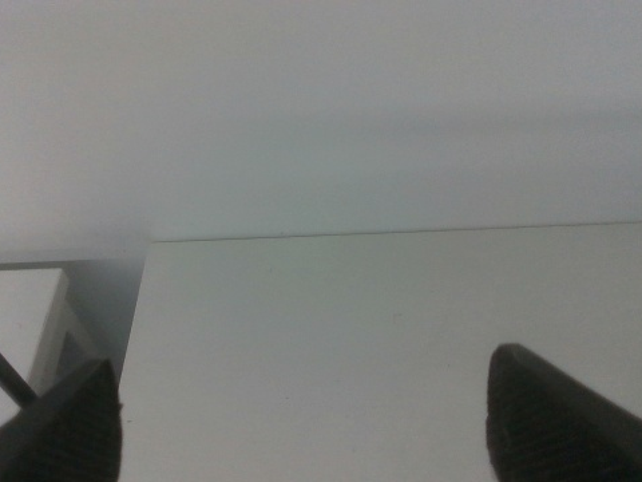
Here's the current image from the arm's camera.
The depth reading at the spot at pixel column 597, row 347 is 0.613 metres.
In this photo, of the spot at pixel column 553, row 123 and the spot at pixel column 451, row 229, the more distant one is the spot at pixel column 451, row 229.
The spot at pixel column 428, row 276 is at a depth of 0.688 metres.
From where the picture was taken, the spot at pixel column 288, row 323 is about 0.664 metres away.
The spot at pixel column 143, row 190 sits 0.678 metres from the camera.
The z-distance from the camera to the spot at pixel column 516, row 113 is 0.595 metres.
